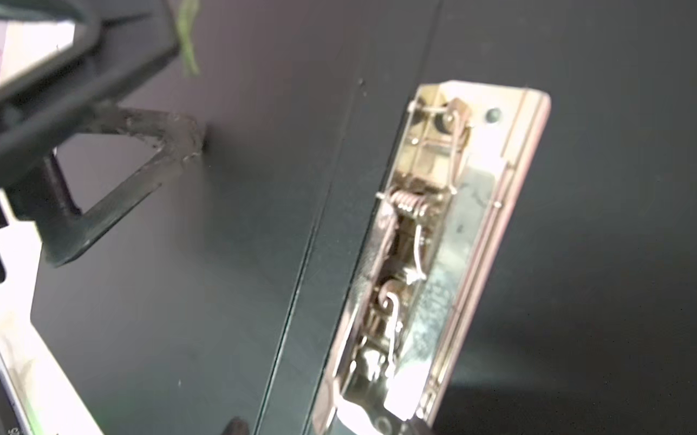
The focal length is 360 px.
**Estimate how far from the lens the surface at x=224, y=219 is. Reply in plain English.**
Close to 146 mm.

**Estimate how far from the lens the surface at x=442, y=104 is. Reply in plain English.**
Close to 100 mm.

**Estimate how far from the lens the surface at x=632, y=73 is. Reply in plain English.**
Close to 80 mm.

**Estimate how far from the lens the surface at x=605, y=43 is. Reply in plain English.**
Close to 83 mm.

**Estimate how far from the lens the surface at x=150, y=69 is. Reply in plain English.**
Close to 68 mm.

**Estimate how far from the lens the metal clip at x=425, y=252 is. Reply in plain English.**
Close to 100 mm.

